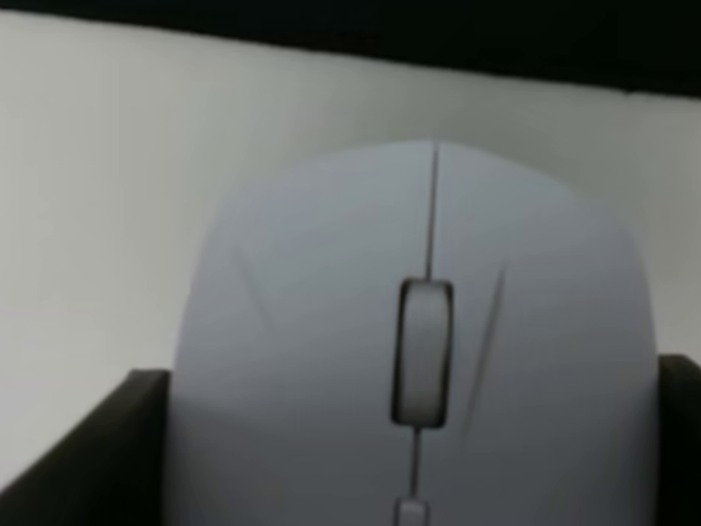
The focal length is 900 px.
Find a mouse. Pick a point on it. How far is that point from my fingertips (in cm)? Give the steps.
Where the fingertips would meet: at (402, 402), depth ~ 12.0 cm
Mouse: at (418, 352), depth ~ 10.1 cm
Ahead = object depth - fingertip depth = 10.1 - 12.0 = -1.9 cm
Right of the fingertips ~ 0.1 cm
Down from the fingertips ~ -1.0 cm
Distance = sqrt(ahead**2 + right**2 + down**2) = sqrt((-1.9)**2 + 0.1**2 + (-1.0)**2) = 2.1 cm
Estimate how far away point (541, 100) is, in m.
0.17
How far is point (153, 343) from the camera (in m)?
0.19
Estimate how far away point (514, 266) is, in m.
0.10
